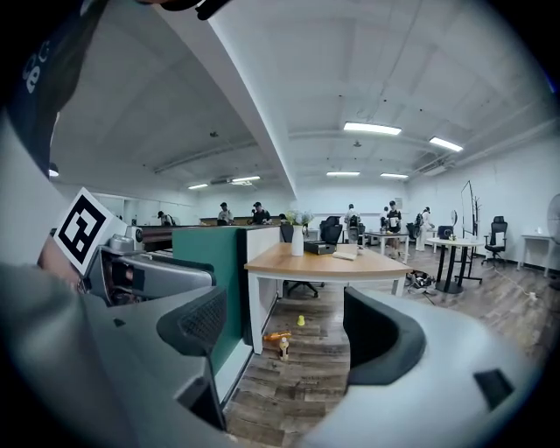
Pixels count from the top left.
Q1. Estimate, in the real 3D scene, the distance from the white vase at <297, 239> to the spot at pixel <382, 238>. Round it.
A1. 110 in

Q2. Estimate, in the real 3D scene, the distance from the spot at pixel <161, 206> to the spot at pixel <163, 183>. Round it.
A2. 43 in

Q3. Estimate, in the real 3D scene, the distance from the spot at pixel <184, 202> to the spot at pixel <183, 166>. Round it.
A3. 75 in

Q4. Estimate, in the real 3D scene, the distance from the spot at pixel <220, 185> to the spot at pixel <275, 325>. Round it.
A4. 251 in

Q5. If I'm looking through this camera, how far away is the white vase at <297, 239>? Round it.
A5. 39 in

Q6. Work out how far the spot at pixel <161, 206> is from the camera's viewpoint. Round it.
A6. 178 in

